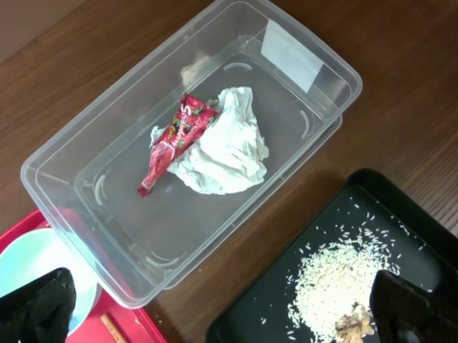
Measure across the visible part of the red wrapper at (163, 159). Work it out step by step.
Actual size ~ 13.7 cm
Edges: (140, 194), (202, 102)
Apparent size = sqrt((202 - 140)**2 + (194 - 102)**2) = 111 px
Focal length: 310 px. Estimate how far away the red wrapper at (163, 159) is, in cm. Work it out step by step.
Distance = focal length * actual size / apparent size = 310 * 13.7 / 111 = 38.3 cm
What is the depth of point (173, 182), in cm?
39.8
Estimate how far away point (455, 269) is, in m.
0.359
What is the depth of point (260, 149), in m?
0.382
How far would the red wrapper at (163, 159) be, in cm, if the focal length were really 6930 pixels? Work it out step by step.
Distance = focal length * actual size / apparent size = 6930 * 13.7 / 111 = 855.3 cm
